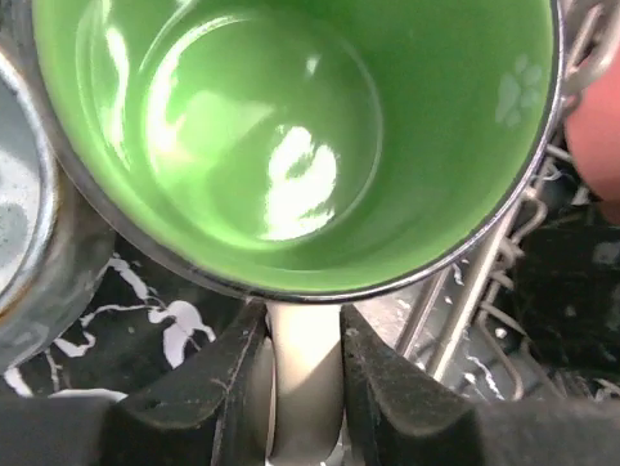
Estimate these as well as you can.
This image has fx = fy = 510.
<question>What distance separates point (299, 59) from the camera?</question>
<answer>160 millimeters</answer>
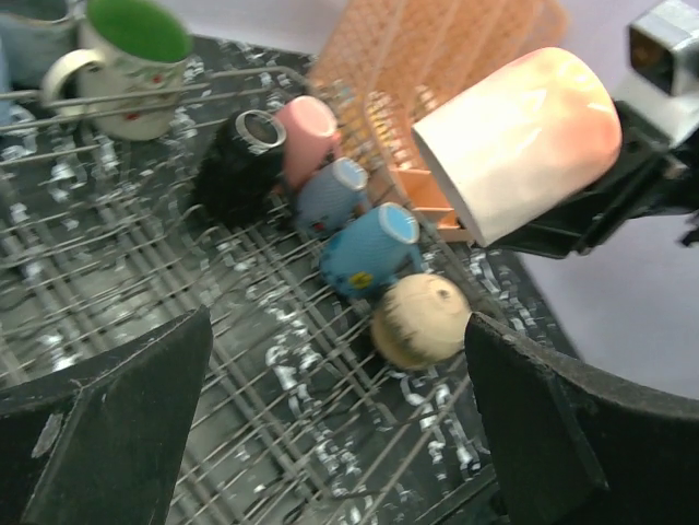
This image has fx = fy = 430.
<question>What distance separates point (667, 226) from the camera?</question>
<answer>637 millimeters</answer>
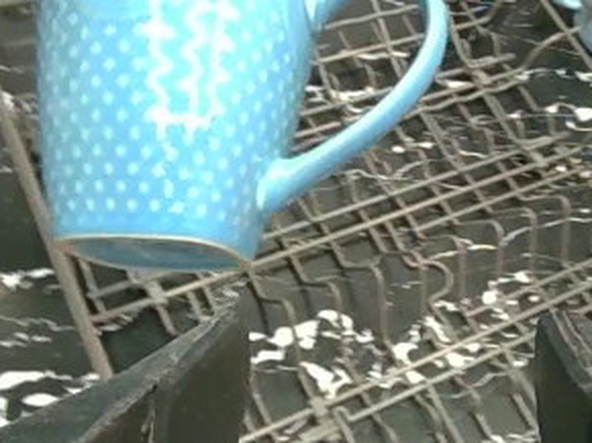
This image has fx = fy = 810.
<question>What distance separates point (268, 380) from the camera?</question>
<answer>482 millimeters</answer>
